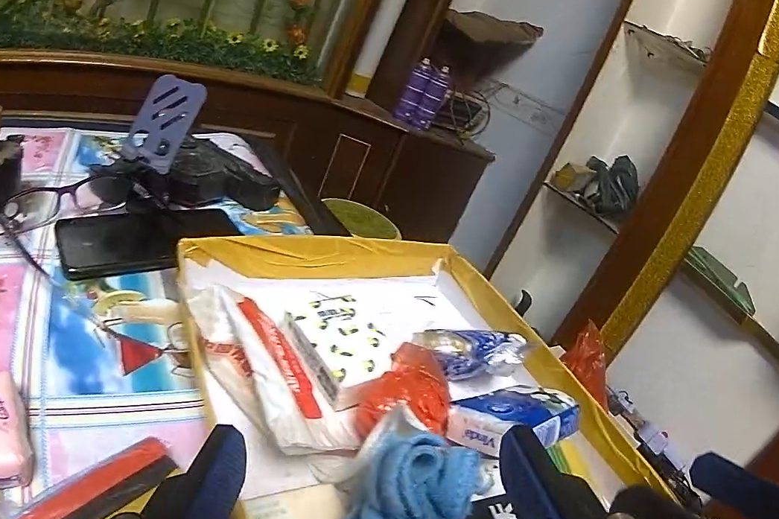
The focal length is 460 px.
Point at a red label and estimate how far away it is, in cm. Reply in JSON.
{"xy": [274, 342], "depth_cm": 24.3}
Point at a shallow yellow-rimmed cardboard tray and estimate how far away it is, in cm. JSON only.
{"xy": [440, 258], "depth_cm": 40.2}
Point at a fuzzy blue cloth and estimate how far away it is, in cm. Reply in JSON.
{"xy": [411, 503], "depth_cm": 14.9}
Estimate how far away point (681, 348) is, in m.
1.003
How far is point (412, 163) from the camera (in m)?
1.426
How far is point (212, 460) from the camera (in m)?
0.097
